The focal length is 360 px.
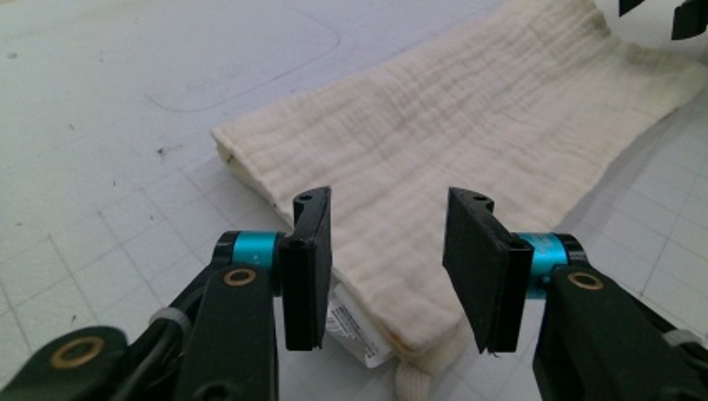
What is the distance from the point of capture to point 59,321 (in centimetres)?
13.0

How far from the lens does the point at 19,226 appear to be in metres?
0.154

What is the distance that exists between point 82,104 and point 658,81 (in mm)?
384

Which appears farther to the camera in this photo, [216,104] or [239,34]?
[239,34]

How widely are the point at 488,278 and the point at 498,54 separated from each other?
21.2 centimetres

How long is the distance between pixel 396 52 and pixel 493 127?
9.7cm

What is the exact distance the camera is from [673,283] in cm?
15.5

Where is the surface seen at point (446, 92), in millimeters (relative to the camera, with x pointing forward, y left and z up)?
(220, -56, 65)

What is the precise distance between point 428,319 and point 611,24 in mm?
334

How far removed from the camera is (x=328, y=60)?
0.252 m

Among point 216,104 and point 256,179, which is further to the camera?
point 216,104

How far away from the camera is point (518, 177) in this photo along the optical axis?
0.623 feet

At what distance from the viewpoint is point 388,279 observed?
14.8cm

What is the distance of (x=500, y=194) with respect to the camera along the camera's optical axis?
0.596ft

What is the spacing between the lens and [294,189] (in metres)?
0.169

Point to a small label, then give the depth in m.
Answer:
(351, 326), 0.133 m

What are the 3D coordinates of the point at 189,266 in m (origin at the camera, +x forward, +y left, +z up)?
(0.147, 0.067, -0.027)

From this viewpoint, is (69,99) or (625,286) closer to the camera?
(625,286)
